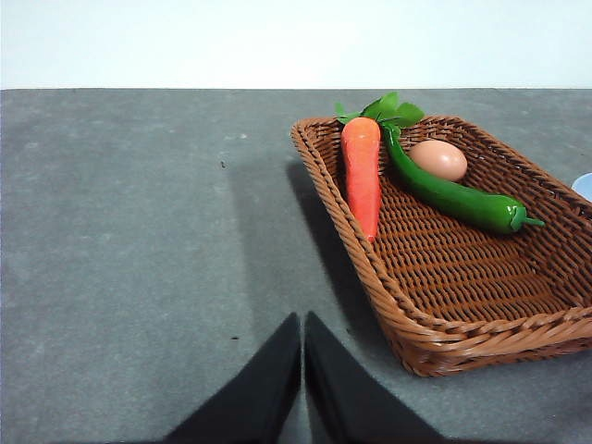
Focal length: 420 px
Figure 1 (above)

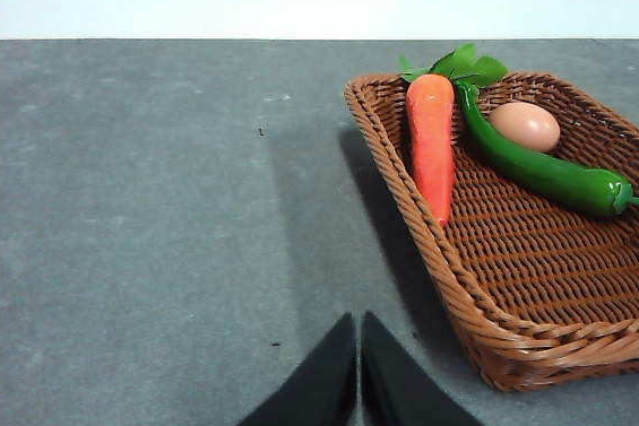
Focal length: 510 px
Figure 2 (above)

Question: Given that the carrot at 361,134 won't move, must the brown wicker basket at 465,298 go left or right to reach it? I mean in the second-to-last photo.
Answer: left

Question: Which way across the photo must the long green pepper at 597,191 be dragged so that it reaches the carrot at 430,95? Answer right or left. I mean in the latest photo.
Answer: left

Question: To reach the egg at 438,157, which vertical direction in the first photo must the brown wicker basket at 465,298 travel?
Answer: up

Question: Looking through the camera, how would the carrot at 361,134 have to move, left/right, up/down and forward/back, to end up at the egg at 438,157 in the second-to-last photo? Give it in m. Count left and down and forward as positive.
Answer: (-0.079, 0.017, 0.026)

